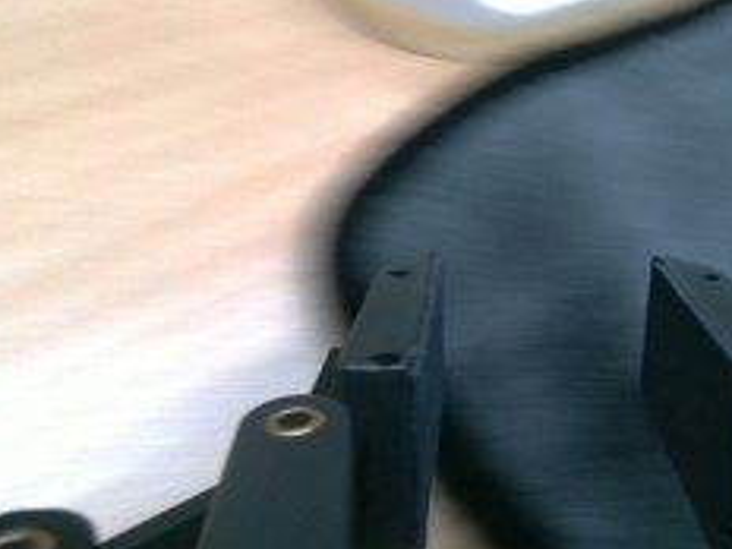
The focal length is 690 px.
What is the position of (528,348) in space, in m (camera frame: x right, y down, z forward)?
(0.030, 0.014, 0.123)

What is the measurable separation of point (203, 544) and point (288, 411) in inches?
0.72

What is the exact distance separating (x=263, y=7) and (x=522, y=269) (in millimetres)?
90

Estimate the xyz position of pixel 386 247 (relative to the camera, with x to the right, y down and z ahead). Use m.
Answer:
(0.004, -0.005, 0.133)

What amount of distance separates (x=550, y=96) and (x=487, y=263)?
0.052 meters

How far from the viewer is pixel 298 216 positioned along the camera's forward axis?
0.136m

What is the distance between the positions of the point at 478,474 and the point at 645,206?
0.071 meters

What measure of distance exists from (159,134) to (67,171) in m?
0.018

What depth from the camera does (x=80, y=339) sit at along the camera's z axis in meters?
0.122

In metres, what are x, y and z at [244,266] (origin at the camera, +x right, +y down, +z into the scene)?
(-0.021, -0.001, 0.130)

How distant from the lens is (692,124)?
15.6 cm

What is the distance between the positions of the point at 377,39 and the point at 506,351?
85mm

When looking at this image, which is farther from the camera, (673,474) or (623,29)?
(623,29)

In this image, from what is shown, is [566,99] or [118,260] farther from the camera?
[566,99]

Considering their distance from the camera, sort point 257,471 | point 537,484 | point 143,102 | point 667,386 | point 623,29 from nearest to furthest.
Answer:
1. point 257,471
2. point 667,386
3. point 537,484
4. point 143,102
5. point 623,29

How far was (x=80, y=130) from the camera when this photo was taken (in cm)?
14.5

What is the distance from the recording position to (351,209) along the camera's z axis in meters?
0.138

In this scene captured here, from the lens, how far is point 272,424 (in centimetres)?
7.0

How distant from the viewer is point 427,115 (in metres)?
0.152

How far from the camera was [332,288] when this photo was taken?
128 millimetres

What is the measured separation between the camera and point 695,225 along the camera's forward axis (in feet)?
0.457

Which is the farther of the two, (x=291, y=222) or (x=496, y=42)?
(x=496, y=42)

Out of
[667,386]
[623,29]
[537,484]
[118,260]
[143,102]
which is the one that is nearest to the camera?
[667,386]
